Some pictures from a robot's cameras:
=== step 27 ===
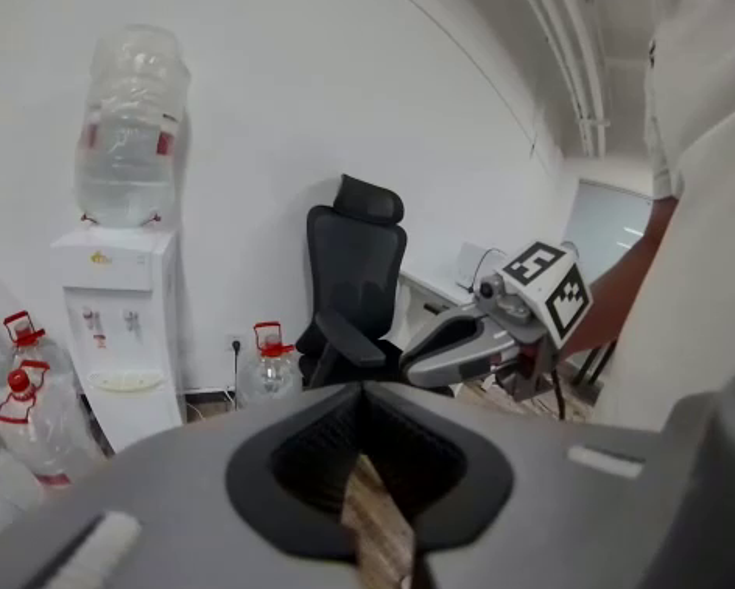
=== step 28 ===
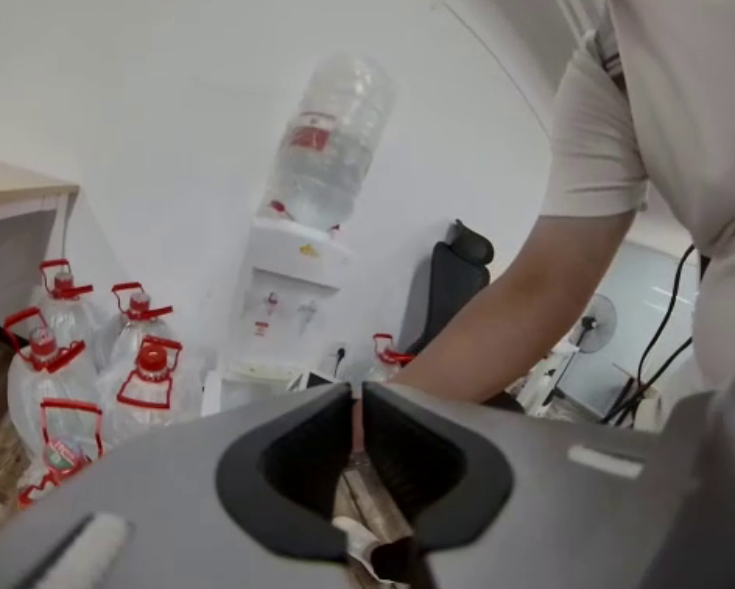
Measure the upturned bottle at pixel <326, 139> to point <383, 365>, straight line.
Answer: 797 mm
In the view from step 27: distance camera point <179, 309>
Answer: 729 mm
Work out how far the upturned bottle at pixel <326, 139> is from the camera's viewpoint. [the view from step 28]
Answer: 505 mm
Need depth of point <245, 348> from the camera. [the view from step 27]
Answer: 939 mm
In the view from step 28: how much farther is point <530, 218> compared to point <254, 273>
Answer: 918 mm
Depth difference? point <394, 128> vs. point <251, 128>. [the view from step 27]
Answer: 284 mm
